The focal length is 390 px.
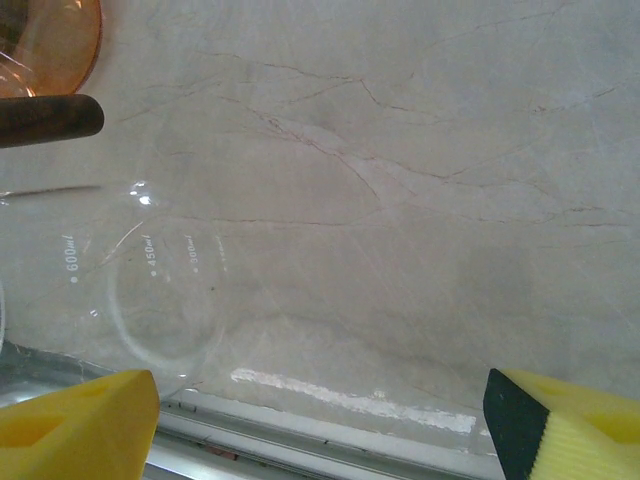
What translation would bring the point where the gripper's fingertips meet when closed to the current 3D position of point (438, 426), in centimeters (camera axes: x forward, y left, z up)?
(6.9, -5.0, -4.2)

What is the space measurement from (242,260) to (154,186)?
0.08 metres

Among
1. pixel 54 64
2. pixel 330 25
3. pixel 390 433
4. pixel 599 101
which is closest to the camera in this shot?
pixel 599 101

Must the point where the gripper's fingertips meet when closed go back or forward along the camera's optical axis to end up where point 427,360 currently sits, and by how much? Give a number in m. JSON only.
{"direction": "forward", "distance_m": 0.073}

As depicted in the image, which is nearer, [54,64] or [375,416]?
[375,416]

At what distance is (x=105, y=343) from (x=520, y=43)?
0.884 feet

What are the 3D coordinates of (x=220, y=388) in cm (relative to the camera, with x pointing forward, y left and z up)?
(20.5, 5.0, -7.7)

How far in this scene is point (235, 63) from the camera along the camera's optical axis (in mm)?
216

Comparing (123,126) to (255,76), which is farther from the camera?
(123,126)

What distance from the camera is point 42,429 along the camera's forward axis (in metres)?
0.07

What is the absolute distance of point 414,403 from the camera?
16.6 cm

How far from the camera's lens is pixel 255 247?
0.665 ft

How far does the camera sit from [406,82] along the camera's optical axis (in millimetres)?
178

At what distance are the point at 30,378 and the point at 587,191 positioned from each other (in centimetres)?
33.9

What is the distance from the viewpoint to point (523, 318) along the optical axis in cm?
15.3

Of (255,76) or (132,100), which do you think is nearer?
(255,76)

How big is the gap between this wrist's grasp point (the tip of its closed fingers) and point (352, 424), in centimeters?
9.7

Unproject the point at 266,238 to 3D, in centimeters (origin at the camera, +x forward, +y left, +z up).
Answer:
(20.0, 2.5, 0.1)

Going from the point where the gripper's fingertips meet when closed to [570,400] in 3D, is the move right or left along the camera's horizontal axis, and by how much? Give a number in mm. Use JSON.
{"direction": "right", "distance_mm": 46}

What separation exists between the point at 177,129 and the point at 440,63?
148mm

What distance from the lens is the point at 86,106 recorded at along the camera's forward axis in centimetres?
20.5

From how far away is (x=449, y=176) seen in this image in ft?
0.55

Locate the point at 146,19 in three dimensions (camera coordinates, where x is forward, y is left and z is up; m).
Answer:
(0.245, 0.106, 0.140)

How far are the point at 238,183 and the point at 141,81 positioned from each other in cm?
10.2

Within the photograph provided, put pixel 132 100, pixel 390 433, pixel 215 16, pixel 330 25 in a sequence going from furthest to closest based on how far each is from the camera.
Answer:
pixel 132 100 → pixel 215 16 → pixel 330 25 → pixel 390 433

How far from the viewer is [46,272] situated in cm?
26.6
